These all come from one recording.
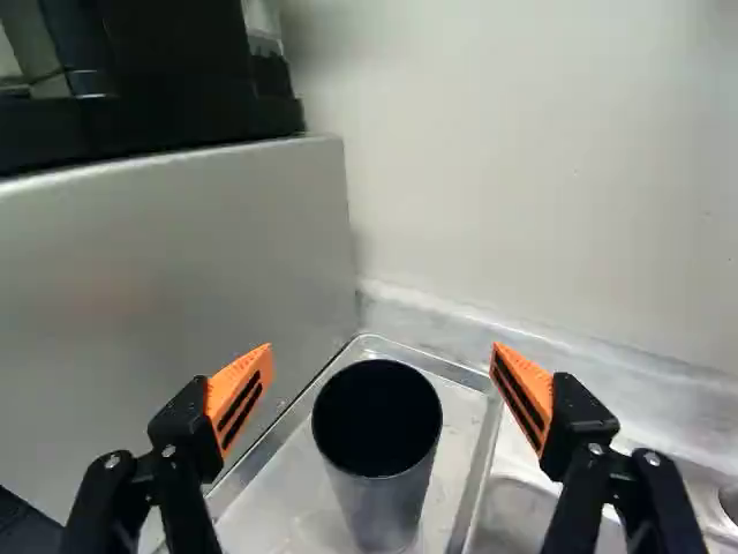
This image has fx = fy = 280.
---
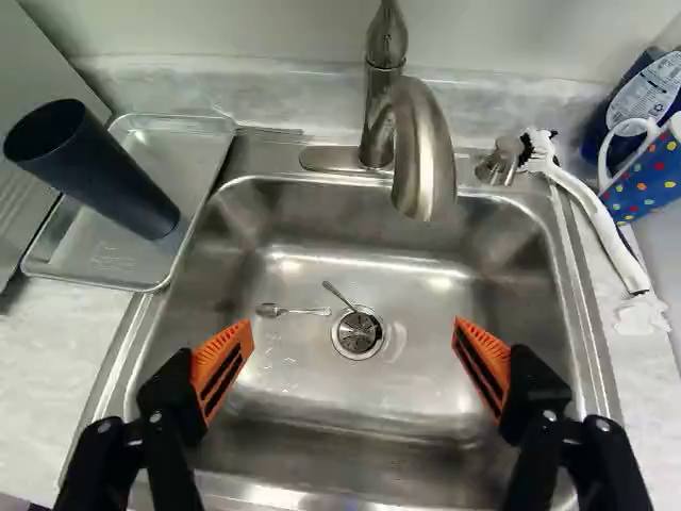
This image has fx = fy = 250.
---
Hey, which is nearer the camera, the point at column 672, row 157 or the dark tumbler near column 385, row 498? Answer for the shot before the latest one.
the dark tumbler near column 385, row 498
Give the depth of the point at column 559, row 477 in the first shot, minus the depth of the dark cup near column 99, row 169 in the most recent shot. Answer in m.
-0.146 m
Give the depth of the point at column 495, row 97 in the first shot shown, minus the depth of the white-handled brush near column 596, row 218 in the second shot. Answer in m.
-0.082 m
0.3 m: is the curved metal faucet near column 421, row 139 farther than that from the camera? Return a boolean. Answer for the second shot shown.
false
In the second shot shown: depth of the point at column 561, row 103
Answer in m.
0.380 m
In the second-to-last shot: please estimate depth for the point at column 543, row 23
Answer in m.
0.240 m
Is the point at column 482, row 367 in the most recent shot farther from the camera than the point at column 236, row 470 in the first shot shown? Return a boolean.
false
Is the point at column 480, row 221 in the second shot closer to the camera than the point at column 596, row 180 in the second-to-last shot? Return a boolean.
false
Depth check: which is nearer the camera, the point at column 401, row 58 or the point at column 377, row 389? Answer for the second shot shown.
the point at column 401, row 58
